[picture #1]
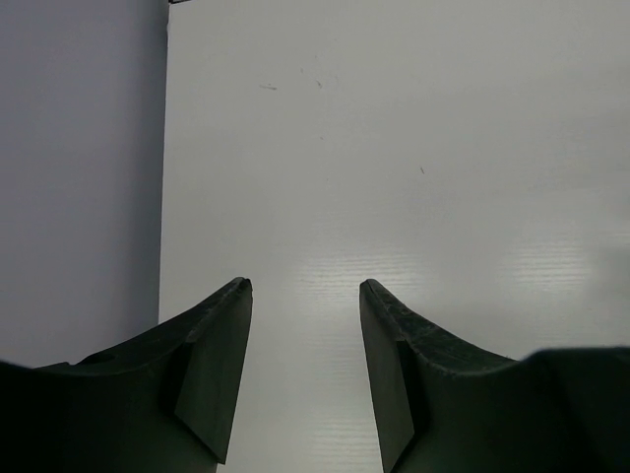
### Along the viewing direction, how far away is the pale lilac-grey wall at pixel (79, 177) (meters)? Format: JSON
{"result_m": 0.356}

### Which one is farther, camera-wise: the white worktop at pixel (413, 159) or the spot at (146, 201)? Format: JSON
{"result": "spot at (146, 201)"}

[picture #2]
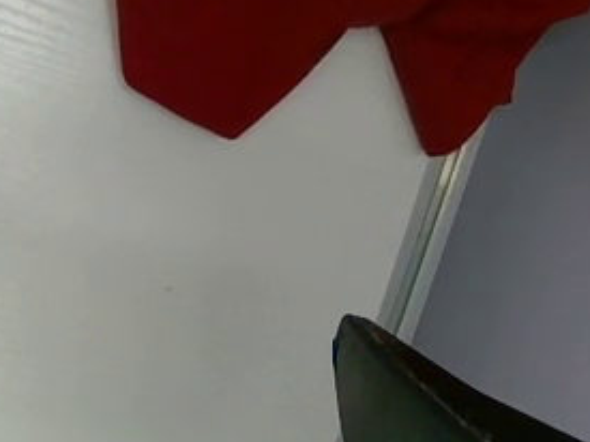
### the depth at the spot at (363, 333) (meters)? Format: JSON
{"result_m": 0.138}

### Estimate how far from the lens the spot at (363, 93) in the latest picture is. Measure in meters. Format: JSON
{"result_m": 0.379}

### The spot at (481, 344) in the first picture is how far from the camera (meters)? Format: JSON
{"result_m": 0.334}

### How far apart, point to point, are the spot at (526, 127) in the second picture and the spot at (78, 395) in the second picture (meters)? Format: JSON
{"result_m": 0.260}

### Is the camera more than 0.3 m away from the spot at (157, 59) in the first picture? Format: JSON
{"result": true}

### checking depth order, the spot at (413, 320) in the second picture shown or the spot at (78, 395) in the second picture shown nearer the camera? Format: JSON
{"result": "spot at (78, 395) in the second picture shown"}

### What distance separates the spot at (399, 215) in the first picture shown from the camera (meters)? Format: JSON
{"result_m": 0.368}

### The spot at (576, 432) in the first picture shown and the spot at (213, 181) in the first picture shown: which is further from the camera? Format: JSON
{"result": "spot at (213, 181) in the first picture shown"}

